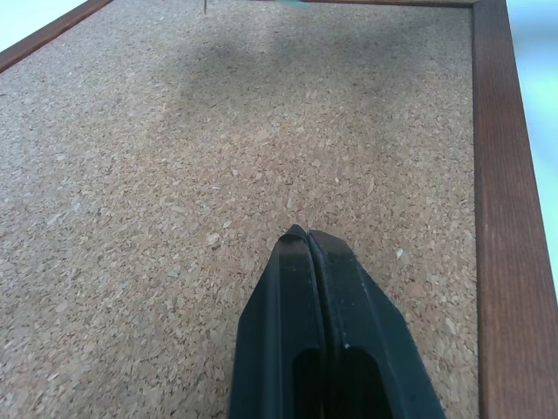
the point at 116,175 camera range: 134 millimeters
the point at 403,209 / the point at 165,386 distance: 86 millimeters
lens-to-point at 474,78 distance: 154 millimeters
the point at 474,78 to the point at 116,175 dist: 160 millimeters
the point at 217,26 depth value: 216 millimeters
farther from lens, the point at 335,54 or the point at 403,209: the point at 335,54
